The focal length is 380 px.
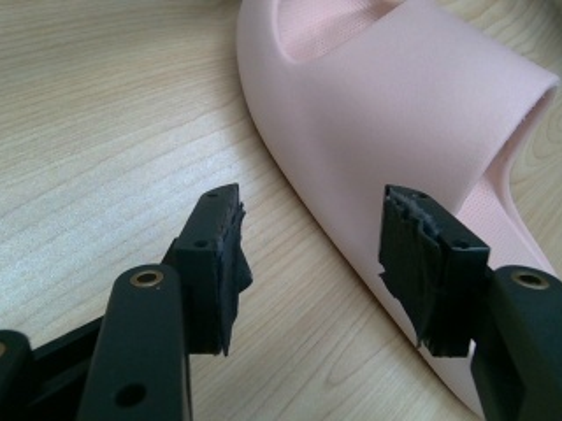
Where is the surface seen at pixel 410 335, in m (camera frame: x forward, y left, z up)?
(0.177, -0.060, -0.058)

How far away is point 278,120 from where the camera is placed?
16.5 cm

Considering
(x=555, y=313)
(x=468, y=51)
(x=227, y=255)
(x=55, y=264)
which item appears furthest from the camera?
(x=468, y=51)

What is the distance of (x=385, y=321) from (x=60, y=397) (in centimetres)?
14.8

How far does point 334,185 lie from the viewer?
0.525 feet

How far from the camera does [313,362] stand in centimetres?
15.9

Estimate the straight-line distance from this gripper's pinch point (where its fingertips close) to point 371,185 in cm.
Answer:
5.0

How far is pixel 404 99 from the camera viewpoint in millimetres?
147

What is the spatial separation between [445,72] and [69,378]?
154mm

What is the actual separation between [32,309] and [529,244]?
0.246 metres

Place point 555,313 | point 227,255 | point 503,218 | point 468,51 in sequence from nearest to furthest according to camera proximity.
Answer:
point 555,313
point 227,255
point 468,51
point 503,218

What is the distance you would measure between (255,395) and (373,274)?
0.229 ft

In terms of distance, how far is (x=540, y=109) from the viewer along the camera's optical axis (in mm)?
173

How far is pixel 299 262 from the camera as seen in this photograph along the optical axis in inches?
6.71

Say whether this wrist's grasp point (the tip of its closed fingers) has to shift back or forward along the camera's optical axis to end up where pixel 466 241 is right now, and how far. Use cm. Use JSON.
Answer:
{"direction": "back", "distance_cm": 3.6}

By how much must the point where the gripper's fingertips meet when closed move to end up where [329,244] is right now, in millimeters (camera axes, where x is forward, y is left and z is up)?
(69, -15, -14)

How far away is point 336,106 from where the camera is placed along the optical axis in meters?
0.153

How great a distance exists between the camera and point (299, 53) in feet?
0.606

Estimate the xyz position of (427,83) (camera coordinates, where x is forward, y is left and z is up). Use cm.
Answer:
(14.7, -5.6, 4.9)

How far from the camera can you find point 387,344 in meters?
0.176

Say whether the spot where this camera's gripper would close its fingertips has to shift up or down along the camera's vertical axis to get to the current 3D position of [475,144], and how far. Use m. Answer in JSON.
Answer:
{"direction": "up", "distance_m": 0.025}

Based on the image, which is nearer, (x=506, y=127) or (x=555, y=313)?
(x=555, y=313)

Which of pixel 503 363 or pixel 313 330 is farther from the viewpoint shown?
pixel 313 330

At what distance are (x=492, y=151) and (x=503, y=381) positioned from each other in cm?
8.7

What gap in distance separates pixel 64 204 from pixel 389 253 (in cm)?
11.4

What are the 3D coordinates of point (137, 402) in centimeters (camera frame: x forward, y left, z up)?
(5.0, 1.9, -2.5)

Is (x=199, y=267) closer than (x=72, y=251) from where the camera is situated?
Yes
